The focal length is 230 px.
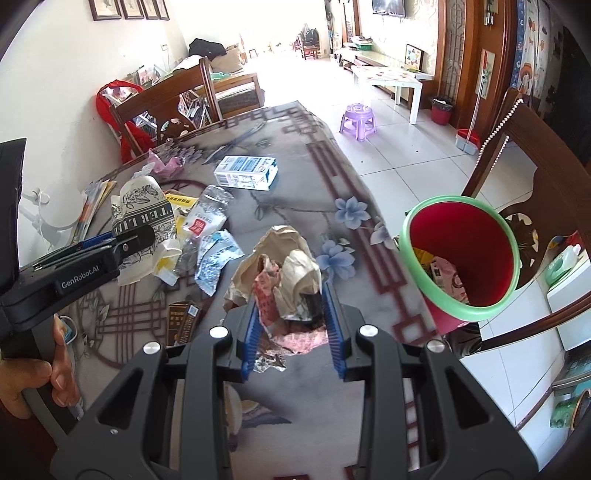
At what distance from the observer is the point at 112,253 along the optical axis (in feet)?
0.33

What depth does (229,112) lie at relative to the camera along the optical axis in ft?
6.07

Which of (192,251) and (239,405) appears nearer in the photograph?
(239,405)

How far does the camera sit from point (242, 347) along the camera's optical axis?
74 millimetres

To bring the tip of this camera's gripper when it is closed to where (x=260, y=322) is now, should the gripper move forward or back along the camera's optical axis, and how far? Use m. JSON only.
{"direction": "back", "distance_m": 0.023}

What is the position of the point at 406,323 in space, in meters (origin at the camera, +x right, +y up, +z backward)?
(0.136, -0.111, -0.236)

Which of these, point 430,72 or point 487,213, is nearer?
point 487,213

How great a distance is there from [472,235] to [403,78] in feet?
6.18

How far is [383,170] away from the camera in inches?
57.16

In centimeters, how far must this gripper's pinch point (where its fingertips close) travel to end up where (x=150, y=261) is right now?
12.3

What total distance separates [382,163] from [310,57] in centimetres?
384.5

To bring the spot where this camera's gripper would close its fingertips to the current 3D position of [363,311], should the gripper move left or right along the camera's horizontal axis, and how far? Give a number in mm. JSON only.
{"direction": "right", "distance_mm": 84}

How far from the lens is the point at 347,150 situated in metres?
1.63

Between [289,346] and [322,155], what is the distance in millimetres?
402

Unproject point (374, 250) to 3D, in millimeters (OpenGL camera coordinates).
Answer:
(112, -26, -302)

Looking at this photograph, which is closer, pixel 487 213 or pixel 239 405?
pixel 239 405

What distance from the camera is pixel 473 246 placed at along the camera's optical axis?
379mm

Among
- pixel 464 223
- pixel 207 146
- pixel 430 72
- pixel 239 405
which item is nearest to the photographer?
pixel 239 405

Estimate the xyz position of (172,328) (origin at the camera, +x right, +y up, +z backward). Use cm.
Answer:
(-16.5, -13.2, -25.8)

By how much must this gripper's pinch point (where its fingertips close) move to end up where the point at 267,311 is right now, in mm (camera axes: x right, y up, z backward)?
(-14, -4, 19)

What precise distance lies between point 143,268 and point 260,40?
5606 mm

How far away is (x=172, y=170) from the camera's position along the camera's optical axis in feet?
1.52

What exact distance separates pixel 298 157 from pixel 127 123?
97.2cm

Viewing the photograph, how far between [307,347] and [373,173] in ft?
4.96

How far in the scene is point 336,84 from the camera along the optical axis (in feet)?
8.43

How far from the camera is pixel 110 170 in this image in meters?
0.81

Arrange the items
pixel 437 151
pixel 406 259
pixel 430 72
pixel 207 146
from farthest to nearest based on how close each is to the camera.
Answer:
pixel 430 72 → pixel 437 151 → pixel 207 146 → pixel 406 259
